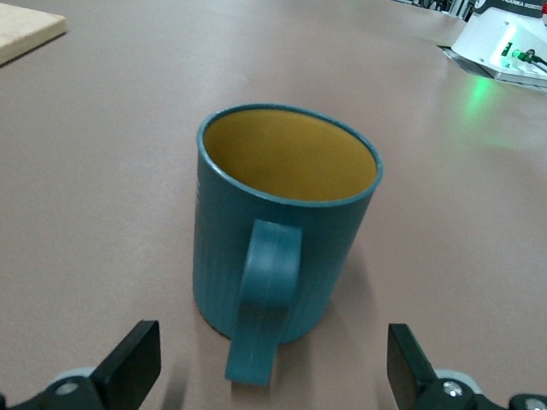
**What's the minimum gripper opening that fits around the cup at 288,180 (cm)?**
The true width of the cup at 288,180 is 6.9 centimeters.

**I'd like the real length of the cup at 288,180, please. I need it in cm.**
Measured end to end, the cup at 288,180 is approximately 11.8 centimeters.

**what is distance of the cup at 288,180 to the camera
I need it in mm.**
Along the camera's viewing axis, the cup at 288,180 is 219 millimeters out.

